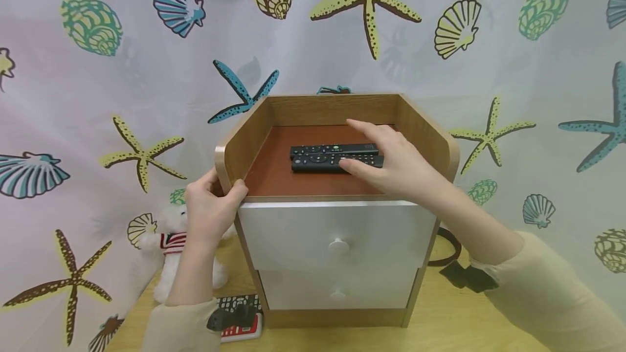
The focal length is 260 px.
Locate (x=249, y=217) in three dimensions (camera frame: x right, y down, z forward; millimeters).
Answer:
(-112, 65, 354)

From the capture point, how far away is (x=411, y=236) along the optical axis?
1.275ft

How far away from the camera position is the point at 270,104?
0.56 meters

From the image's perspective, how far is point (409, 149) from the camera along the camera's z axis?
0.27 meters

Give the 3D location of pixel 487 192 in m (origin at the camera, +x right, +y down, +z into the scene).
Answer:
(0.449, 0.059, 0.746)

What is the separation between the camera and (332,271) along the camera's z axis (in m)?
0.43

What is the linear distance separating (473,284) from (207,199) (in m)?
0.31

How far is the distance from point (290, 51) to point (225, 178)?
0.35 metres

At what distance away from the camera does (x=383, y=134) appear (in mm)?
284

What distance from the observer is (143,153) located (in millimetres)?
609

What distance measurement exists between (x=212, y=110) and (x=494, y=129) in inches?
26.53

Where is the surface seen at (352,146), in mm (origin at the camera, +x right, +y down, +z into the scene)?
(39, -55, 456)

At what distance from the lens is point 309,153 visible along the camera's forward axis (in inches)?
16.77

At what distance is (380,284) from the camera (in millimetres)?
466

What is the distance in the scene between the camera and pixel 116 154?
582 millimetres
